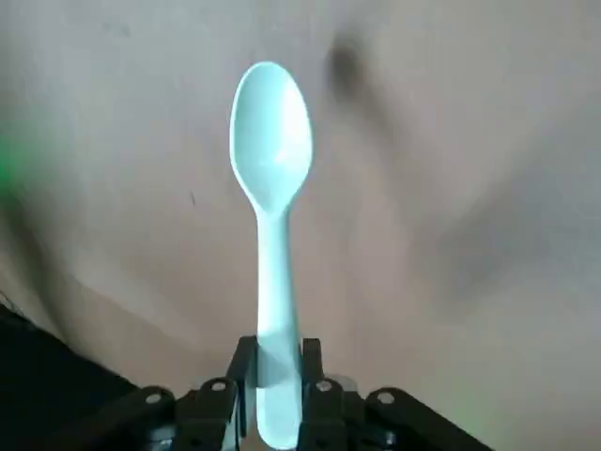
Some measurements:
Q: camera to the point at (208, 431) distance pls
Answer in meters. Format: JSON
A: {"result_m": 0.081}
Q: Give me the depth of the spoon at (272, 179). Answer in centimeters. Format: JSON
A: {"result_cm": 14.0}
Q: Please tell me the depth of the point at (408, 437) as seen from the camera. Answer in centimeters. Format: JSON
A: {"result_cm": 8.9}
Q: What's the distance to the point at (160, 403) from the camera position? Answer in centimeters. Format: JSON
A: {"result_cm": 10.1}
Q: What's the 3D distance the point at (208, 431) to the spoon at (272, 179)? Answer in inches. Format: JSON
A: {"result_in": 3.5}
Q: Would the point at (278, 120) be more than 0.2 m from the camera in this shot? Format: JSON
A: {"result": false}
